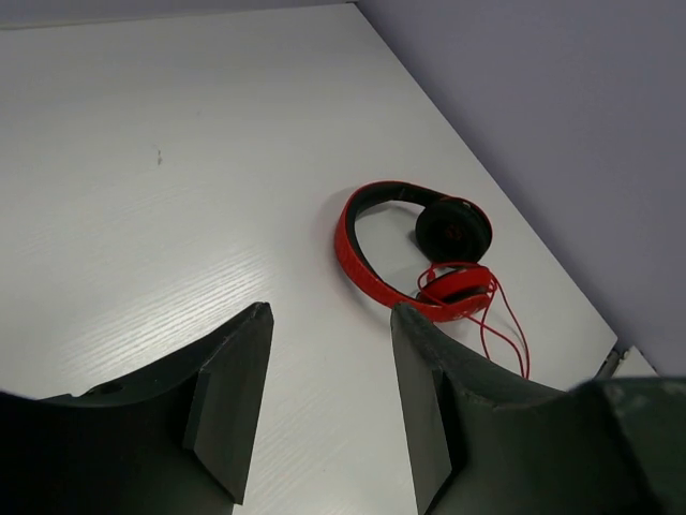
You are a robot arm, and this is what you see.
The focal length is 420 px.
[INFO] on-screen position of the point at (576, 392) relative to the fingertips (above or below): Below
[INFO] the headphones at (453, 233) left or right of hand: Right
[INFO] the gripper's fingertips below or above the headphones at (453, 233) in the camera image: Below
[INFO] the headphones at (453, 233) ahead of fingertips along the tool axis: 26.0 cm
